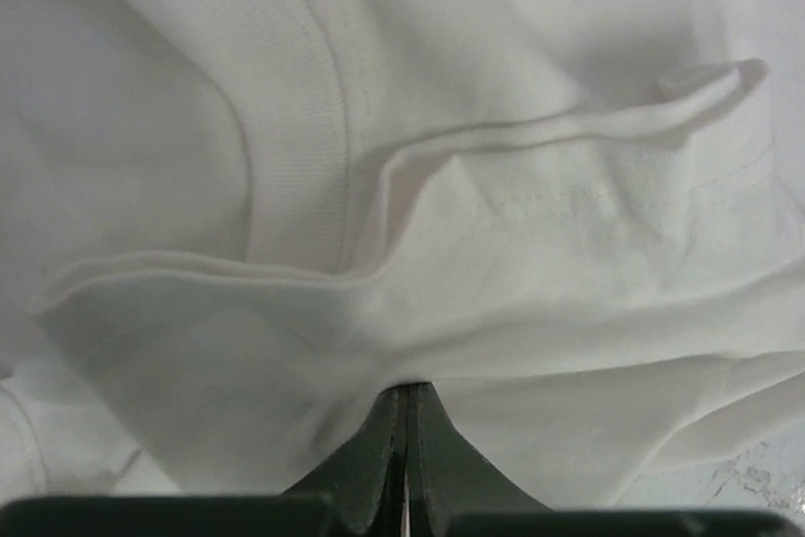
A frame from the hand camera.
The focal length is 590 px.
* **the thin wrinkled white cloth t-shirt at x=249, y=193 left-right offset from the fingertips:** Left: 3.3 centimeters.
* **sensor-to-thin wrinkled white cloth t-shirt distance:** 12.3 centimeters.
